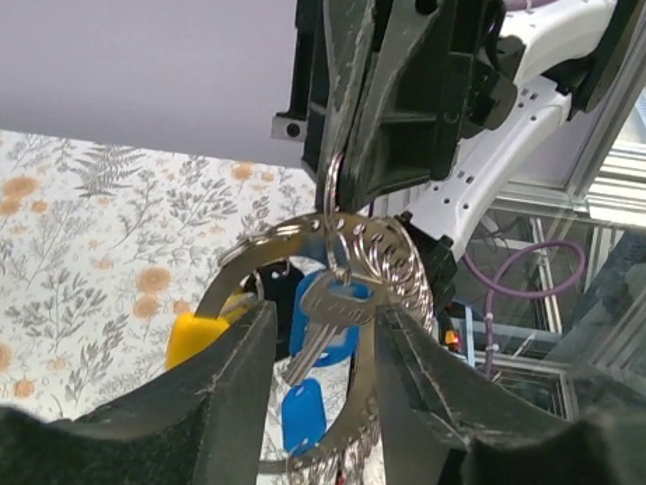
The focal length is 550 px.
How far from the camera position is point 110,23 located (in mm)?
748

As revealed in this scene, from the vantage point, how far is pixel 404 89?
203 millimetres

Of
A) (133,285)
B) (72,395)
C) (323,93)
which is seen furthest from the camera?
(133,285)

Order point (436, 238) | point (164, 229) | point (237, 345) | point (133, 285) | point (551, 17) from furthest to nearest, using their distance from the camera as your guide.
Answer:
point (164, 229)
point (133, 285)
point (436, 238)
point (551, 17)
point (237, 345)

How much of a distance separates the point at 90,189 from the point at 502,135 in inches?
21.47

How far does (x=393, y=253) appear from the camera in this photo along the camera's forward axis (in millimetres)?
158

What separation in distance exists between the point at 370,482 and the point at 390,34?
431 millimetres

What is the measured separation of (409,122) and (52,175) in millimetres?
699

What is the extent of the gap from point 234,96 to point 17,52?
323 mm

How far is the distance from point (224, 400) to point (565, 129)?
30.68 inches

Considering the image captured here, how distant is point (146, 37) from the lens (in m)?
0.756

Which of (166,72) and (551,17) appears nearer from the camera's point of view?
(551,17)

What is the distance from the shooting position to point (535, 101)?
513 millimetres

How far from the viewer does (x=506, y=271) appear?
0.705 meters

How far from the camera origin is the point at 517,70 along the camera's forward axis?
360 mm

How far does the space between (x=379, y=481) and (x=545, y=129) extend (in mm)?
367

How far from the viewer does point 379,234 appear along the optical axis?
155mm

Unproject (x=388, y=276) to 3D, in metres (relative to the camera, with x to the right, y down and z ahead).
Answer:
(0.019, 0.010, 0.158)

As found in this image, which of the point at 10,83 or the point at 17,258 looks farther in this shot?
the point at 10,83

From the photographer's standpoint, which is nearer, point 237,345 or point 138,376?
point 237,345

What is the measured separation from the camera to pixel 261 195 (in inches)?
30.09

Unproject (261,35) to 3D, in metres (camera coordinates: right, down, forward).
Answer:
(-0.082, -0.277, 0.732)

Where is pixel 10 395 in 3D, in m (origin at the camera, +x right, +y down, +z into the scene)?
(-0.306, 0.150, 0.534)
